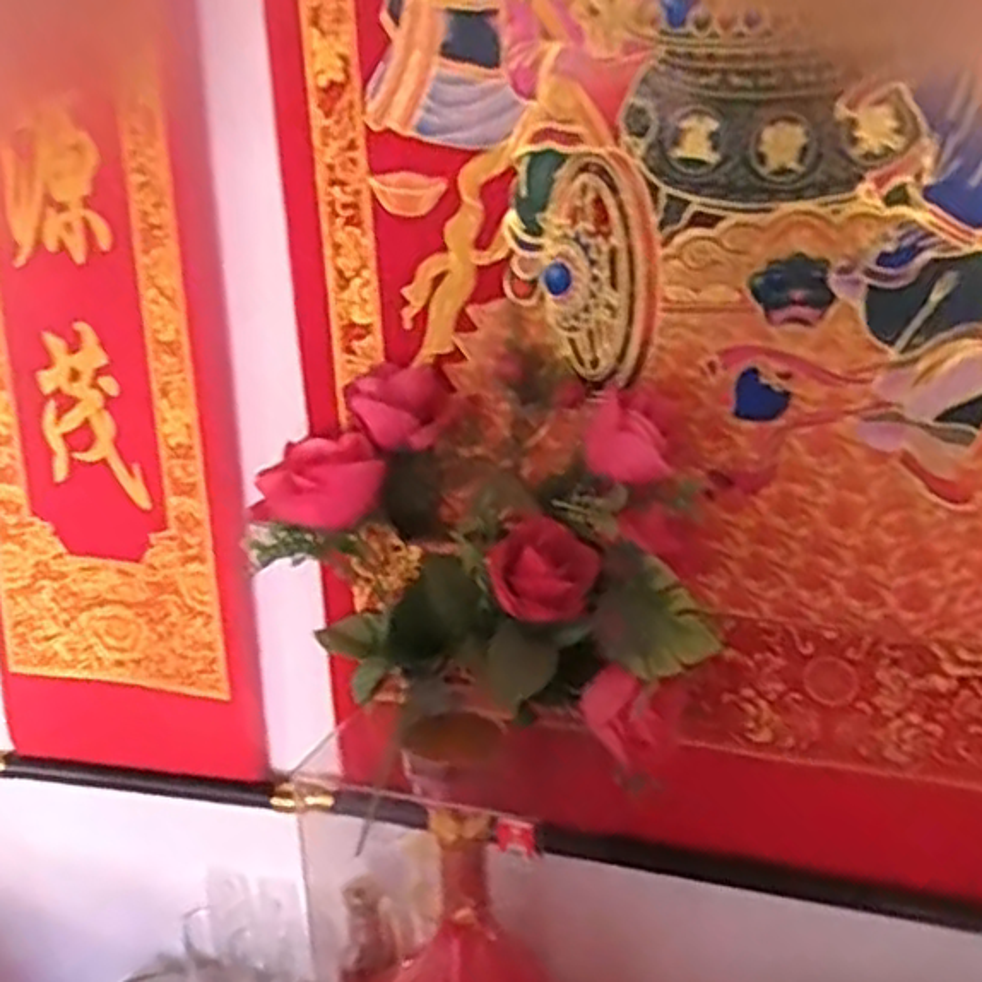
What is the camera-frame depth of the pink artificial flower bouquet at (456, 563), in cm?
60.8
